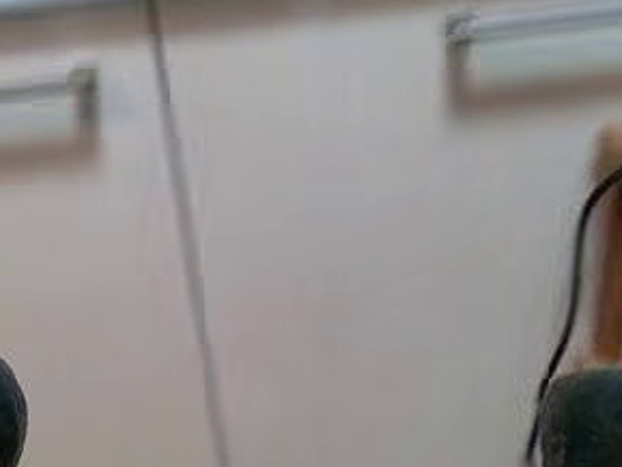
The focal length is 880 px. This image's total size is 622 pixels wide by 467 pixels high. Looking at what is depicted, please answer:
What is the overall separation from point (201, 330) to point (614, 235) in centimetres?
30.9

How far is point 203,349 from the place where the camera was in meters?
0.693

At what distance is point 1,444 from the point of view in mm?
92

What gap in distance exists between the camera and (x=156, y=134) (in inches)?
24.16

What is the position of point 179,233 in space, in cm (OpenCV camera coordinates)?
(-9.9, 0.1, 64.7)

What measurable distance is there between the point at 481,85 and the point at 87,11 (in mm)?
265

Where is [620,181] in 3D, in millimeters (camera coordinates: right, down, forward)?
(205, -33, 620)

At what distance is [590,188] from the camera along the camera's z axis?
2.130 feet

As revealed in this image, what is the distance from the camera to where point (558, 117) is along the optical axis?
62.5 cm

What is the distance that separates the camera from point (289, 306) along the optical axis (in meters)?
0.681

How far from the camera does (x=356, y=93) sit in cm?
61.1

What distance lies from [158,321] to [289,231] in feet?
0.419

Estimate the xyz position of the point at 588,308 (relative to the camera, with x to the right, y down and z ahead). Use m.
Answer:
(0.206, 0.058, 0.681)

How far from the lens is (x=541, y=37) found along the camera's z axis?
0.598 metres

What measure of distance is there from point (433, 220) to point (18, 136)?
303 millimetres

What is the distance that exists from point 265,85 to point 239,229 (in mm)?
109

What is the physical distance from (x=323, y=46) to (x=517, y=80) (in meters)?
0.131

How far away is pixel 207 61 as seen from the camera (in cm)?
59.5
